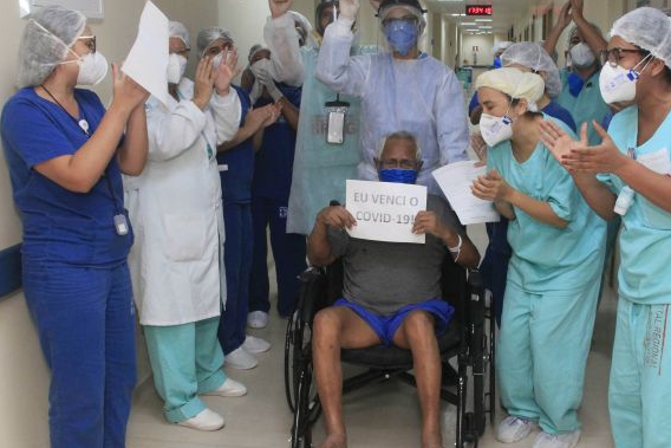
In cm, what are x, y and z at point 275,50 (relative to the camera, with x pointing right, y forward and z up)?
(-27, 361, 80)

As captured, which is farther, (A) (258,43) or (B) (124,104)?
(A) (258,43)

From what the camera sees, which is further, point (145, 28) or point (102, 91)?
point (102, 91)

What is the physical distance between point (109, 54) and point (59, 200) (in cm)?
89

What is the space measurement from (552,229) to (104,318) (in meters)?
1.40

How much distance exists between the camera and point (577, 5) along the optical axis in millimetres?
3736

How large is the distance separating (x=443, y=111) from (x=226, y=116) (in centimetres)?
83

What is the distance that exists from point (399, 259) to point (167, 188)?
83 cm

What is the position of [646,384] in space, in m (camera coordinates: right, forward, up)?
(0.81, 1.97, -0.42)

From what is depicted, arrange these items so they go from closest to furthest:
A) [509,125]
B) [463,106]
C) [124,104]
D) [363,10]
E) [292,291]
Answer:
1. [124,104]
2. [509,125]
3. [463,106]
4. [292,291]
5. [363,10]

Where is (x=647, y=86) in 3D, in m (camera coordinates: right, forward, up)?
(0.77, 1.90, 0.34)

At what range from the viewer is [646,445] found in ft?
6.53

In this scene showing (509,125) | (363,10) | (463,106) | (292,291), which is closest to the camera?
(509,125)

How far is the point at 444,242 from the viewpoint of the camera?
2614 mm

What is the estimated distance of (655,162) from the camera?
6.13ft

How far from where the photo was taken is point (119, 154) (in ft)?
7.57

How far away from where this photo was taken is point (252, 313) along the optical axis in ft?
13.2

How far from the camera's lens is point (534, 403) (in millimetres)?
2763

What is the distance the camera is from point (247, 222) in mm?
3430

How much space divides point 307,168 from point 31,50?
1.71m

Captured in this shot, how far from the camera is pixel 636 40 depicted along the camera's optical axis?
6.14 ft

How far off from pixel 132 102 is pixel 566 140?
112 cm

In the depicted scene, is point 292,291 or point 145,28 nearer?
point 145,28
